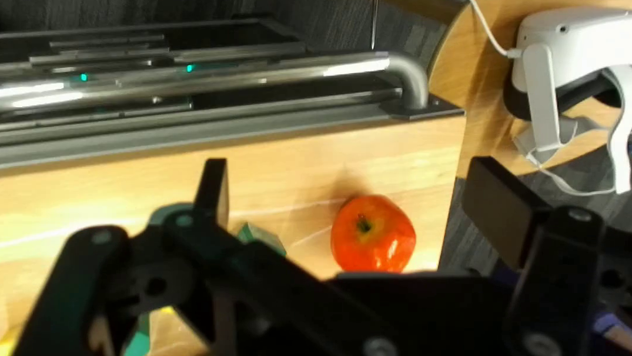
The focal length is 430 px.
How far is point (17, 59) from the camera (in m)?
0.696
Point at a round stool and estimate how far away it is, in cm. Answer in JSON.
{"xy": [488, 62], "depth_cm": 51.9}
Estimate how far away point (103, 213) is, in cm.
35.3
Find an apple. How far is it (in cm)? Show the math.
Pixel: (373, 233)
Endpoints: (330, 232), (415, 233)
Size in pixels = sqrt((415 - 330)^2 + (233 - 232)^2) = 85 px
True size ≈ 7.5 cm
Depth = focal length * true size / size in pixels = 430 * 7.5 / 85 = 37.9 cm
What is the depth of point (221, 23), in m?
1.004
